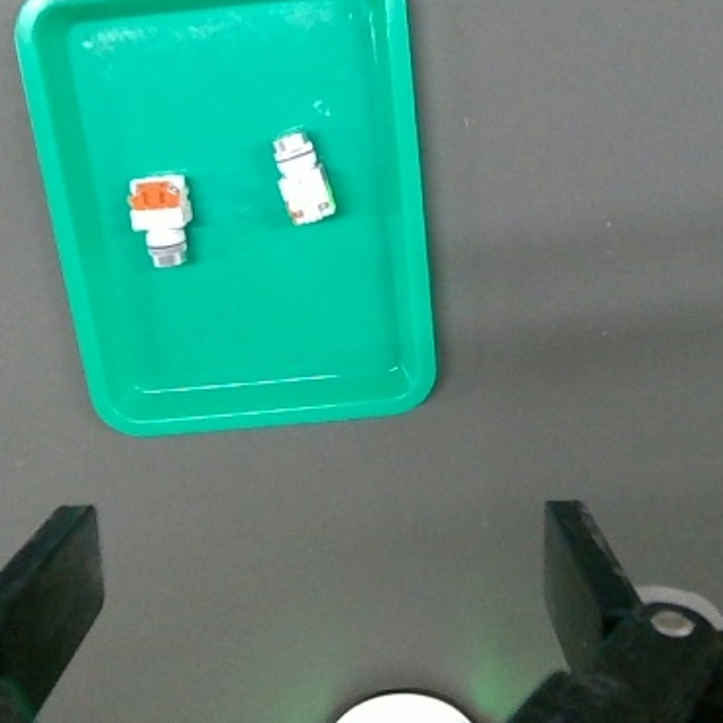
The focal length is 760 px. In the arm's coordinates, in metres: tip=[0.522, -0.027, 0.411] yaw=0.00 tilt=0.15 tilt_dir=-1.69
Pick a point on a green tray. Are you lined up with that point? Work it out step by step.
Green tray: at (250, 346)
Spot straight below the gripper: (369, 219)
Error right in the image: about -0.094 m
Error up in the image: about -0.100 m
Image right, in the arm's axes = (cos(yaw), sin(yaw)) = (cos(0.00), sin(0.00)) = (1.000, 0.000)
Image up, in the arm's axes = (-sin(yaw), cos(yaw)) = (0.000, 1.000)
Move = error right * image right + error up * image up = -0.094 * (1.000, 0.000) + (-0.100) * (0.000, 1.000) = (-0.094, -0.100) m
New position = tip + move = (0.522, -0.027) + (-0.094, -0.100) = (0.428, -0.127) m
Distance to move = sqrt((-0.094)^2 + (-0.100)^2) = 0.137 m
Lined up (within 0.02 m)? 0.137 >= 0.02, so no
